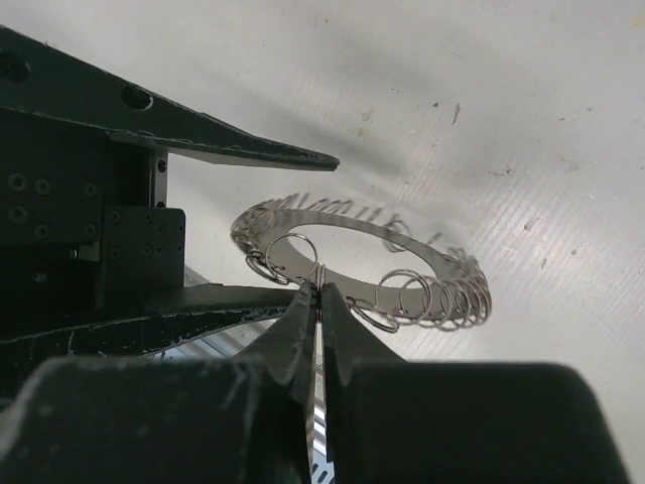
far object the spot at pixel (157, 43) vs the spot at pixel (524, 148): the spot at pixel (157, 43)
depth reading for the spot at pixel (215, 404): 3 cm
depth at the spot at pixel (565, 111): 27 cm
the spot at pixel (361, 167) depth from viewpoint: 32 cm
the spot at pixel (253, 298) range from camera: 16 cm
the spot at pixel (552, 34) distance from lens: 26 cm
Distance (the spot at pixel (253, 298), the spot at pixel (524, 148)): 23 cm
